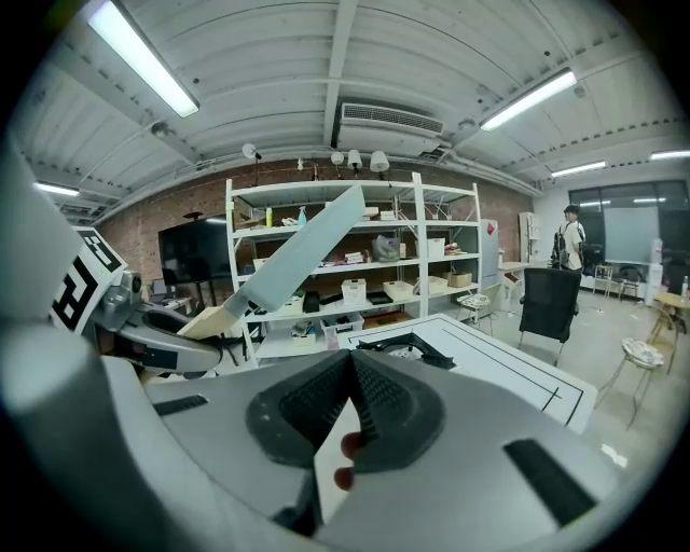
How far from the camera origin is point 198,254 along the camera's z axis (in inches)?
62.95

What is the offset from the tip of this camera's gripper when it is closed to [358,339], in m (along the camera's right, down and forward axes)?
(0.052, 0.250, 0.604)

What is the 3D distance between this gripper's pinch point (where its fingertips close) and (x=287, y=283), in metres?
0.071

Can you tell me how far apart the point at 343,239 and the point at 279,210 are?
3.181 feet

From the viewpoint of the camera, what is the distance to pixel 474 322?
2.059 m

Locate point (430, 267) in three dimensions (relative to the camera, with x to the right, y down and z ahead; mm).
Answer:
(1337, -79, 2490)

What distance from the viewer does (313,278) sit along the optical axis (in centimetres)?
223.7

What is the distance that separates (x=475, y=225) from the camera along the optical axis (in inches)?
72.68

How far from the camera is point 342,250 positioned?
2.274 m

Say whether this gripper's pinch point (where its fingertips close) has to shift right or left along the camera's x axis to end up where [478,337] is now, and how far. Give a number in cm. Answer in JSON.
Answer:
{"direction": "right", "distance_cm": 55.5}

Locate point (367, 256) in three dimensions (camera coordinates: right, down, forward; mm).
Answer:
(198, -179, 1727)

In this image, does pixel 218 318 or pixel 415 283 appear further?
pixel 415 283

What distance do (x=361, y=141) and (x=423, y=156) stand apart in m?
1.120

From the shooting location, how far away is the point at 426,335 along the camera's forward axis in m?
0.665

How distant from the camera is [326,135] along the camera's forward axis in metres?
1.781

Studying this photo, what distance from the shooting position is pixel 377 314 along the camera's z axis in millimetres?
2283

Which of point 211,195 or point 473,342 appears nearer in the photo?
point 473,342

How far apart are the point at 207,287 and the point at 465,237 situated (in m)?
3.903

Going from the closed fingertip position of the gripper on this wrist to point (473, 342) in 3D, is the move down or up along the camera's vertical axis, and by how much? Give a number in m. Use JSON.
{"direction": "down", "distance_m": 0.230}

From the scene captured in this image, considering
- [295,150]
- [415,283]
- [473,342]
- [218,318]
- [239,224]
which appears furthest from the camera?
[415,283]

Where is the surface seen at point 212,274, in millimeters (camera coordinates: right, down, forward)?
(-1687, 21, 1683)

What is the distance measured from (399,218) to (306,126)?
6.033ft

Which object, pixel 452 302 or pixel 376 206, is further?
pixel 452 302

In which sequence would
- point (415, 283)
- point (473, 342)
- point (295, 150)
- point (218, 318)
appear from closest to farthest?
point (218, 318) < point (473, 342) < point (295, 150) < point (415, 283)

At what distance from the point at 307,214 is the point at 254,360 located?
6.394 ft

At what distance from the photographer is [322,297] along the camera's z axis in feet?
7.353

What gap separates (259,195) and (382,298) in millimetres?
1783
